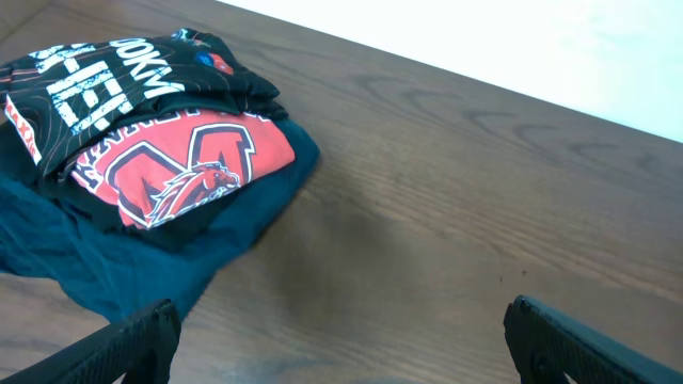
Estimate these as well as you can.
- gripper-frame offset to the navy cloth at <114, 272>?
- Left by 19.9 centimetres, down by 12.1 centimetres and forward by 16.6 centimetres.
